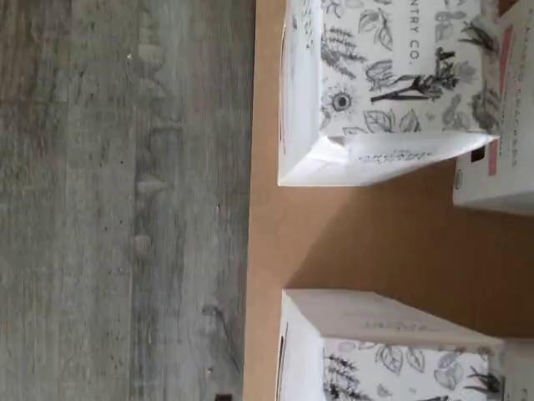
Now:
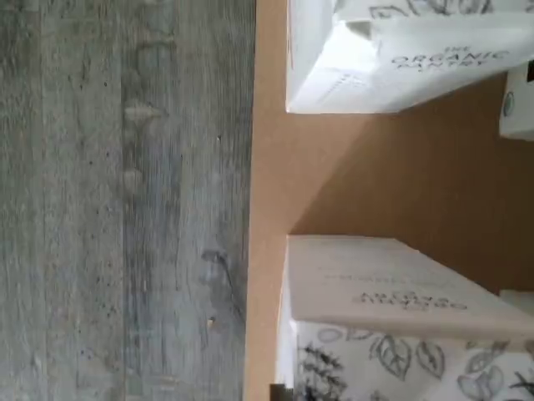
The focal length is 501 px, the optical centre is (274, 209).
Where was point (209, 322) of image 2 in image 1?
[208, 372]
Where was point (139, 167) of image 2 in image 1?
[148, 232]
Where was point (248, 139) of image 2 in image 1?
[243, 207]
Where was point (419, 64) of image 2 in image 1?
[377, 160]
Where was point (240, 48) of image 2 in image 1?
[237, 132]
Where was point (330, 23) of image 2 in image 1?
[317, 135]
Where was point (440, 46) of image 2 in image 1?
[391, 149]
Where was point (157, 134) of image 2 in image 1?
[164, 203]
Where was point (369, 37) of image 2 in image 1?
[342, 145]
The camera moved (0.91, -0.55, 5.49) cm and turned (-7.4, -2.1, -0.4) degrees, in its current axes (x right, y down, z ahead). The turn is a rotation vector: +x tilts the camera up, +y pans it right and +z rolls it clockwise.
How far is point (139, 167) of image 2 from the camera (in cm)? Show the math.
In image 1: (148, 232)
Lens distortion: small
Without the rotation = (148, 232) rotated by (7.4, 2.1, 0.4) degrees = (167, 166)
Disparity in x = 167 − 139 = 28 px
Pixels from centre = 167 − 274 = -107 px
Depth = (focal length × move right − pixels from centre × move ahead) / disparity = (501 × 0.91 − (-107) × 5.49) / 28 = (455.91 − (-587.43)) / 28 = 1043.34 / 28 = 37.3 cm
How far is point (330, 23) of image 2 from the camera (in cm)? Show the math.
In image 1: (317, 135)
Lens distortion: small
Without the rotation = (317, 135) rotated by (7.4, 2.1, 0.4) degrees = (338, 67)
Disparity in y = 67 − 23 = 44 px
Pixels from centre = 67 − 209 = -142 px
Depth = (focal length × move down − pixels from centre × move ahead) / disparity = (501 × (-0.55) − (-142) × 5.49) / 44 = (-275.55 − (-779.58)) / 44 = 504.03 / 44 = 11.5 cm
